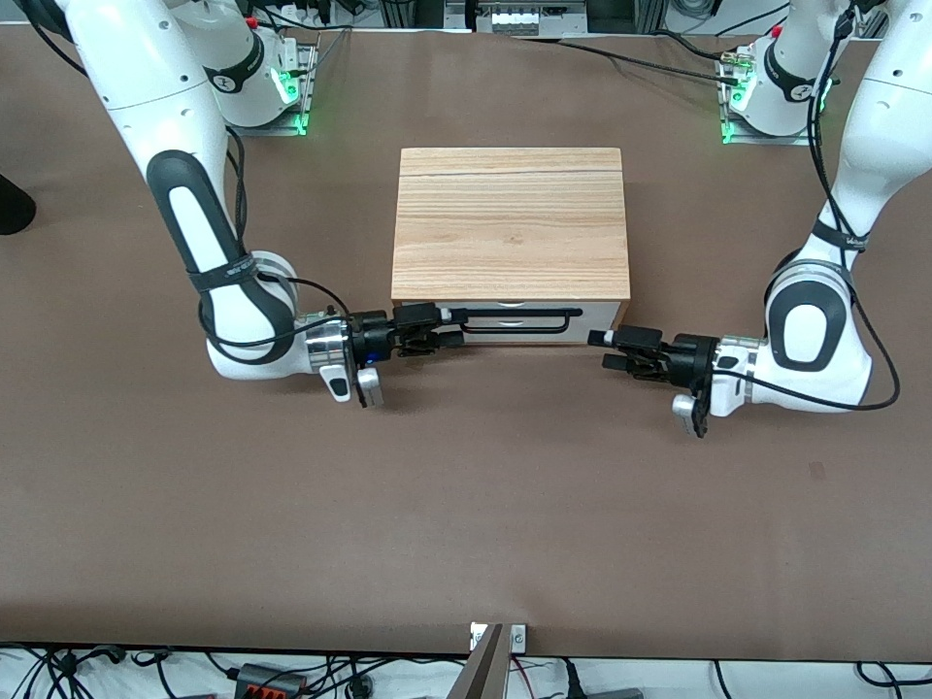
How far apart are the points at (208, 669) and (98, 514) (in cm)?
31.0
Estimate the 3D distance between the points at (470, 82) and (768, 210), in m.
0.643
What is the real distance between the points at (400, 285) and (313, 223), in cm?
38.0
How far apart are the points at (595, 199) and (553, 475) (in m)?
0.448
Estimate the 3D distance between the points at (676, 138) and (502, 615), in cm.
94.1
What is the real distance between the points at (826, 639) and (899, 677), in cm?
11.5
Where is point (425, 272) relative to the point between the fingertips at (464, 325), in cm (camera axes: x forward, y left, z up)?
-2.1, 5.5, 7.8
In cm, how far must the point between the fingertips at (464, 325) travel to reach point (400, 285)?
11.1
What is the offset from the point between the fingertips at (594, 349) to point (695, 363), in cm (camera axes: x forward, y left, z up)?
-9.3, -12.0, -1.8
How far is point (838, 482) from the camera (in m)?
1.041
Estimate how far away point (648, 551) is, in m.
1.007
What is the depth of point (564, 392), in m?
1.093
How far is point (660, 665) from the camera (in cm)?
95.9
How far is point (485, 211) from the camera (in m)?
0.964
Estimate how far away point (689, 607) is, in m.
0.981
